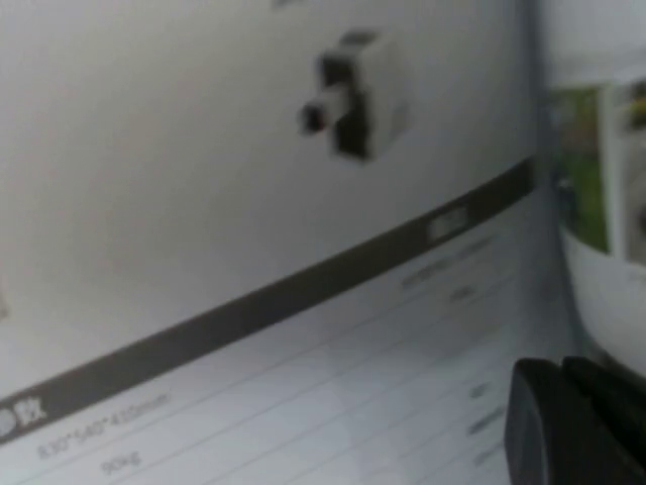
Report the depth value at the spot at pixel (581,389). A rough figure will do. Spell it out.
ninety-nine millimetres
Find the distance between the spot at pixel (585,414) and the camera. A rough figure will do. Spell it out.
eighty-eight millimetres
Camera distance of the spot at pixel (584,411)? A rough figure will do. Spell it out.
eighty-nine millimetres
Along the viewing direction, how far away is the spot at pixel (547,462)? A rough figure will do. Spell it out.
seventy-seven millimetres
